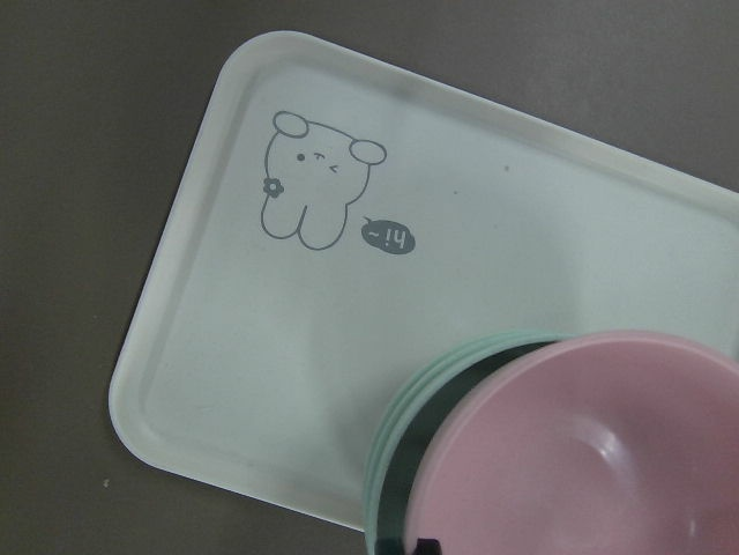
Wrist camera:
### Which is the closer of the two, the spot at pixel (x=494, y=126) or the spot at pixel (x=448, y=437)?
The spot at pixel (x=448, y=437).

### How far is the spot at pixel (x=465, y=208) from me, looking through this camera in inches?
10.9 in.

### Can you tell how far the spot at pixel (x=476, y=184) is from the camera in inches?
11.0 in.

